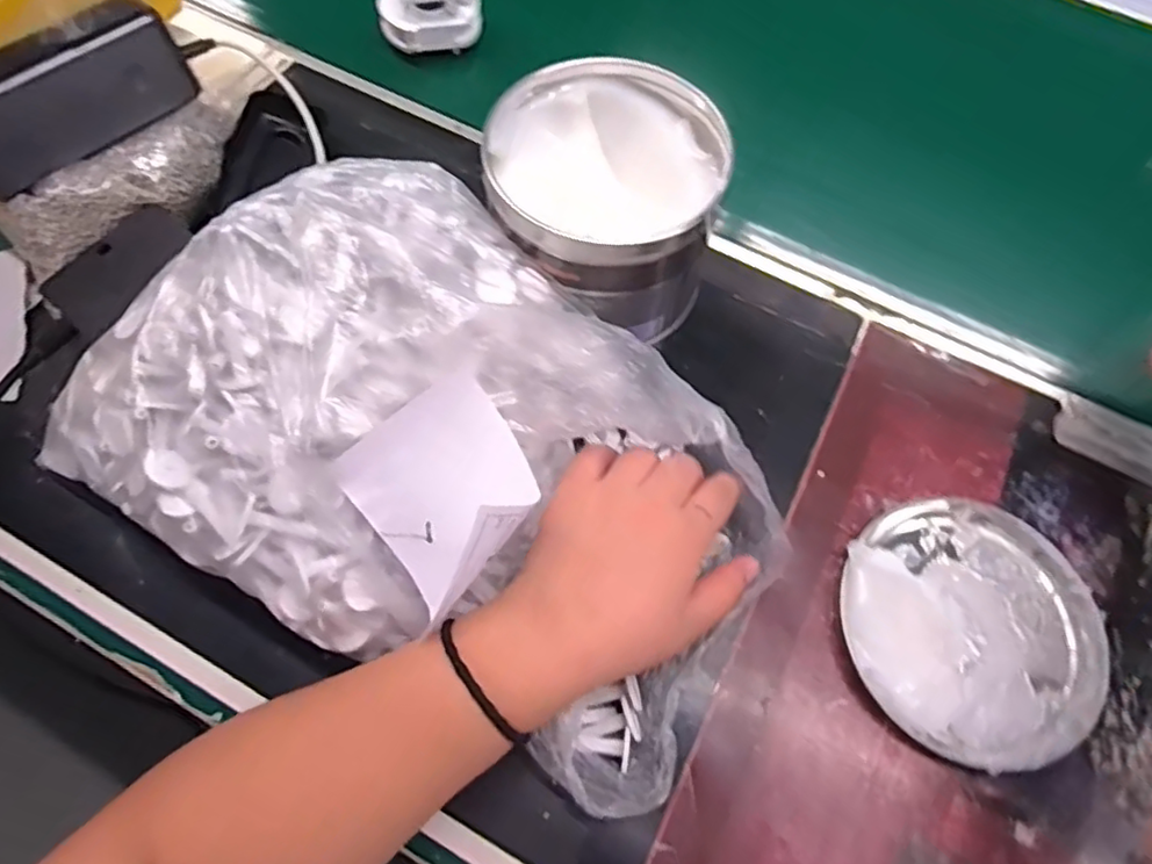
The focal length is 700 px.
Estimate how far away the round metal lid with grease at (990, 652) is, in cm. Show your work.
Endpoints: (971, 499), (971, 768)
True span ≈ 13.5 cm
Span in pixels = 768 − 499 = 269 px
Distance from the camera = focal length × true span ÷ span in pixels = 700 × 13.5 ÷ 269 = 35.1 cm
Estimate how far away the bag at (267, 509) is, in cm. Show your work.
Endpoints: (164, 267), (726, 645)
True span ≈ 31.5 cm
Span in pixels = √((726 − 164)² + (645 − 267)²) = 677 px
Distance from the camera = focal length × true span ÷ span in pixels = 700 × 31.5 ÷ 677 = 32.6 cm
